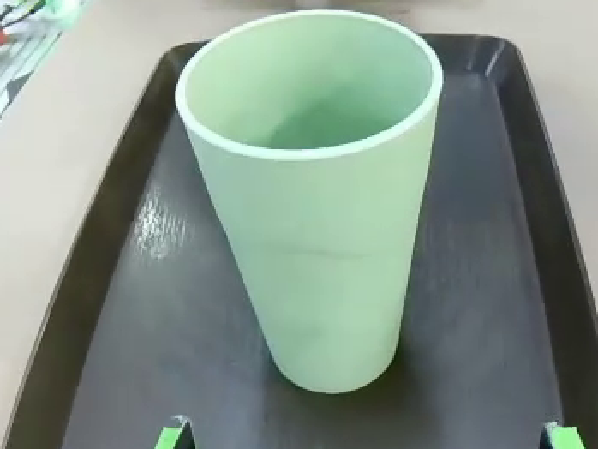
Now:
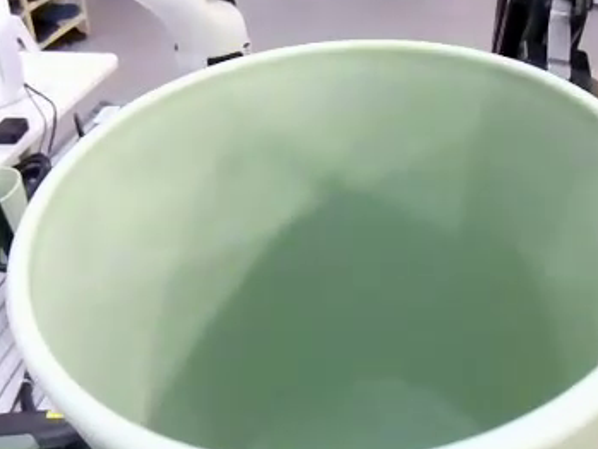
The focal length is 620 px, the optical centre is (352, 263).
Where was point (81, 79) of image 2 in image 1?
out of view
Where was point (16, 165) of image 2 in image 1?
out of view
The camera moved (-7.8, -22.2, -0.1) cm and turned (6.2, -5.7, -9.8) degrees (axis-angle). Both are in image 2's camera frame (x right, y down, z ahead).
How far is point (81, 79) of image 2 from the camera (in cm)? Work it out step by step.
In image 1: out of view, so can't triangulate
Depth by eye ≈ 112.5 cm
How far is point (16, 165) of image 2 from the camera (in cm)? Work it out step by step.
In image 1: out of view, so can't triangulate
Depth by eye ≈ 95.3 cm
